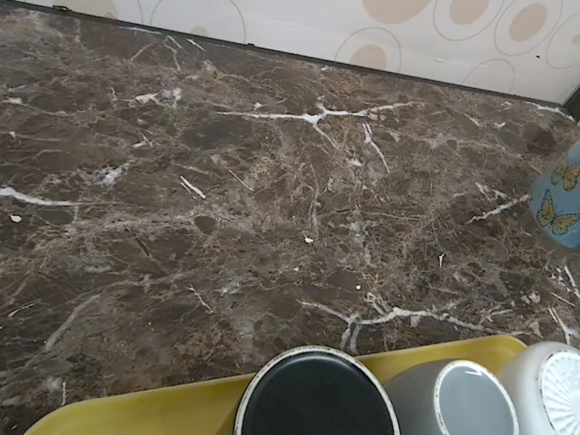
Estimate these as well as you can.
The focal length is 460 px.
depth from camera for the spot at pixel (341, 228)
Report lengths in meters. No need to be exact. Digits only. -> 0.42
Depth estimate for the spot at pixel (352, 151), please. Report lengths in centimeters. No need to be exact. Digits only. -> 48
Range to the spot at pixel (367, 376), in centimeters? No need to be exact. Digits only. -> 23
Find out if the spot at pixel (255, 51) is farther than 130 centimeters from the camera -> No.
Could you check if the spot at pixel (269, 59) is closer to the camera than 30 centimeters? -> No.
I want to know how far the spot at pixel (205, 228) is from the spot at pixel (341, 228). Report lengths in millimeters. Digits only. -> 119
